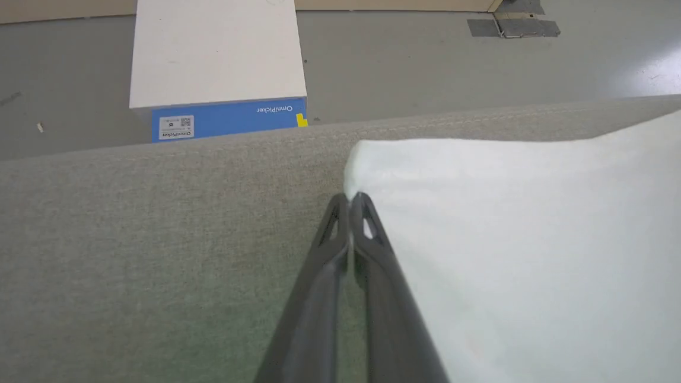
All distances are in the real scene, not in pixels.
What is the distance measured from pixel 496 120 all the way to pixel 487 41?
592 mm

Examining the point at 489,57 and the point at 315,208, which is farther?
the point at 489,57

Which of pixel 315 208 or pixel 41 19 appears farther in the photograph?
pixel 41 19

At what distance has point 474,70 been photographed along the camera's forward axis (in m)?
0.634

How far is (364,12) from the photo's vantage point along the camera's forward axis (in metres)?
0.637

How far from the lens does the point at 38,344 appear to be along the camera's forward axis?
109mm

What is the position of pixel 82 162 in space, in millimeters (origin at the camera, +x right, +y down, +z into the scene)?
(-123, -14, 135)

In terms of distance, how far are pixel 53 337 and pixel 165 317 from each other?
0.044 m

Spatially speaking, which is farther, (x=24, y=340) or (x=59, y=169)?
(x=59, y=169)

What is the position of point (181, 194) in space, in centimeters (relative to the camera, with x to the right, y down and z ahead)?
(-7.3, 0.1, 13.3)

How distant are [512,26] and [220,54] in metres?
0.679

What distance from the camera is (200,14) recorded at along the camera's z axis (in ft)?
1.288

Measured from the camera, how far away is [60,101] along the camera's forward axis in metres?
0.499

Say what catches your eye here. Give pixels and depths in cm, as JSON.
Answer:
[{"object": "grey floor", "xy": [437, 55], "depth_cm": 62.9}]

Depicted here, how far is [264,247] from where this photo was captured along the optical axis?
0.424 ft

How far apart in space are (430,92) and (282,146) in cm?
53.3

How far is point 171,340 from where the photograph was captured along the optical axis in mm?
114

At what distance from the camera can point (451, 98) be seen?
1.989ft
